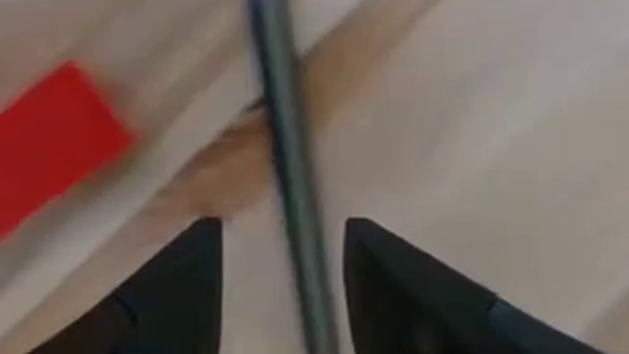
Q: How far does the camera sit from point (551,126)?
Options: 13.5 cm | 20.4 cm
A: 13.5 cm
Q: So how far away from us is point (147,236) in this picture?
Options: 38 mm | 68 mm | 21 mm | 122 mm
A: 122 mm
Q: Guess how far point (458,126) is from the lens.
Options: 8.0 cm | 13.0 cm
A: 13.0 cm
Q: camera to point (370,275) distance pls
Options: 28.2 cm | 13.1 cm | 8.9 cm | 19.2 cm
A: 8.9 cm
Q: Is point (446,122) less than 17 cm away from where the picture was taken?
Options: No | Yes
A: Yes
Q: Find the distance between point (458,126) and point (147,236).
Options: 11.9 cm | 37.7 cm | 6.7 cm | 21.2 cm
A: 6.7 cm
